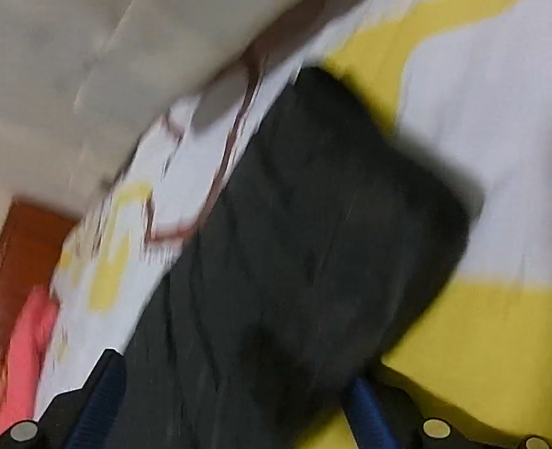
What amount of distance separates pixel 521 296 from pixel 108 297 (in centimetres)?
50.6

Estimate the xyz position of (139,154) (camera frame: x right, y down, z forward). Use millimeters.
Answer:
(-224, -119, 595)

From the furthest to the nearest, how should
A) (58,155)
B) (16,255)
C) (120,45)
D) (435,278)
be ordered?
1. (16,255)
2. (58,155)
3. (120,45)
4. (435,278)

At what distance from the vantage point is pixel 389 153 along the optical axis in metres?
0.129

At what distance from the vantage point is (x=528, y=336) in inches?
3.11

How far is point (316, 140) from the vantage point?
0.534 ft

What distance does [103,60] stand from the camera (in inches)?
10.11

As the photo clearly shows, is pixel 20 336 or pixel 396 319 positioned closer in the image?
pixel 396 319

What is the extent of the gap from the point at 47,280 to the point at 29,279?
93mm

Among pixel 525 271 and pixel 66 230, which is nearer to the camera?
pixel 525 271

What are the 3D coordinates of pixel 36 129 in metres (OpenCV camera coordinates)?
(-0.412, -0.178, 0.556)

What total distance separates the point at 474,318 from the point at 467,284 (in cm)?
1.0

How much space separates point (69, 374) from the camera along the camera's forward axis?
22.39 inches

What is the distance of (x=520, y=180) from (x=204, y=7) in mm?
202

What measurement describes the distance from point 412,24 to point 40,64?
444 millimetres

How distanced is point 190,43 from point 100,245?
581 millimetres

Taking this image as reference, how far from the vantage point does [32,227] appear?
4.887 ft

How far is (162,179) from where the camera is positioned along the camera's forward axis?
17.98 inches

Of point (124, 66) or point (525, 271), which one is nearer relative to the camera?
point (525, 271)

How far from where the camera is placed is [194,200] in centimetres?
32.8

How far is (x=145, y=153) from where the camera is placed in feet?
1.873

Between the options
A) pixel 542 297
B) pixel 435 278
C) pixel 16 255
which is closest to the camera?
pixel 542 297

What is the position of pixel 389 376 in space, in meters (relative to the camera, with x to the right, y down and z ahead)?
(0.037, 0.047, 0.109)
